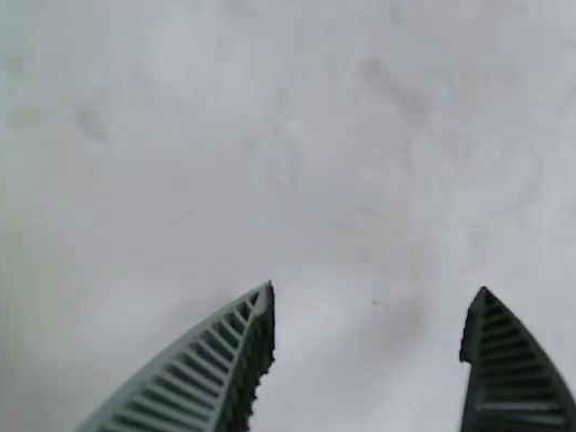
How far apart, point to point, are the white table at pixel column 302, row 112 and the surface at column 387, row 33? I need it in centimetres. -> 2.8 centimetres
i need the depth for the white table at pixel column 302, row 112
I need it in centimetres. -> 12.7 centimetres
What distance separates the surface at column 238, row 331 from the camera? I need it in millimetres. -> 109 millimetres
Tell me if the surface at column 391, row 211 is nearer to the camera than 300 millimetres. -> Yes
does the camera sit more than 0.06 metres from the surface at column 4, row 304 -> Yes
